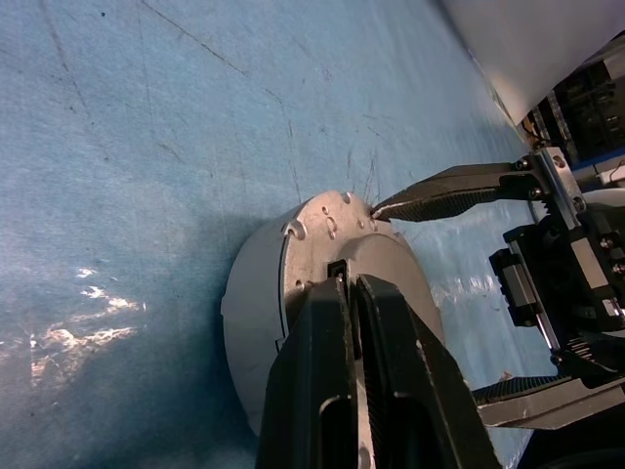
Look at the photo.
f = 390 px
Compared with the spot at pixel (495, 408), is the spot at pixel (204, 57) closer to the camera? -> No
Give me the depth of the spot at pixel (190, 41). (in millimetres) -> 148 mm
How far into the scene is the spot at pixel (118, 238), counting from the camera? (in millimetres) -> 105 mm
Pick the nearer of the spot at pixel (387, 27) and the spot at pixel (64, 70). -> The spot at pixel (64, 70)
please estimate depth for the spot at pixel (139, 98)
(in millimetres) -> 122 mm
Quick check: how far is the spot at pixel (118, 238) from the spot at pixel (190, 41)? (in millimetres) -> 88 mm
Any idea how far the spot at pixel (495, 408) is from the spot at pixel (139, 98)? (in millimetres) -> 156 mm
